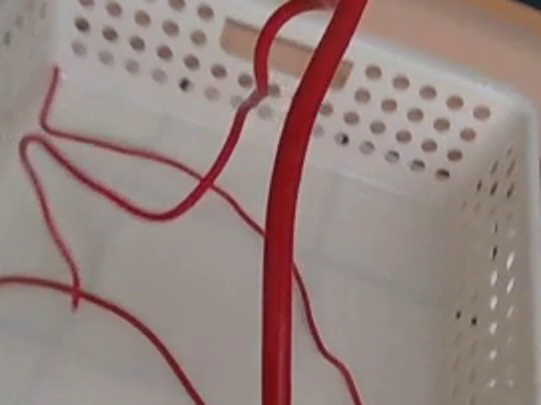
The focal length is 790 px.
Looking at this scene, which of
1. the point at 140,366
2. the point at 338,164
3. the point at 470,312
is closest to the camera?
the point at 140,366

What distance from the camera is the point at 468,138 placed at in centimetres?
41.6

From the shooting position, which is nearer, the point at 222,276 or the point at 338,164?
the point at 222,276

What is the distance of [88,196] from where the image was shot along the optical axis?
0.389 meters

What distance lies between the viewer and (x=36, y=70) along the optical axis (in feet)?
1.346

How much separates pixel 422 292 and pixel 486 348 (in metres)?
0.070

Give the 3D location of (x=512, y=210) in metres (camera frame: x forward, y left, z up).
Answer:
(0.370, -0.112, -0.004)

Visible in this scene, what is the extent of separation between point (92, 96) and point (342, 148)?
13.7 cm

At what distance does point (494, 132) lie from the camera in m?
0.411

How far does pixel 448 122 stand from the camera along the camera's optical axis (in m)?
0.413

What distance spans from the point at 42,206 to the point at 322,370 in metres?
0.154

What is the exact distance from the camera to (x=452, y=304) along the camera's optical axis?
39.2 centimetres

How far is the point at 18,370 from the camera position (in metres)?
0.321

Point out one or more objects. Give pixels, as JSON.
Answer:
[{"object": "thin red cable", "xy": [274, 252]}]

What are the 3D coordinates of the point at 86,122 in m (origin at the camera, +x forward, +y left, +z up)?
(0.418, 0.097, 0.041)

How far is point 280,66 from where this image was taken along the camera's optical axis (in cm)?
41.1

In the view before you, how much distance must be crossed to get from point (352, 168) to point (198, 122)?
0.288 feet

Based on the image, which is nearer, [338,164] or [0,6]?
[0,6]
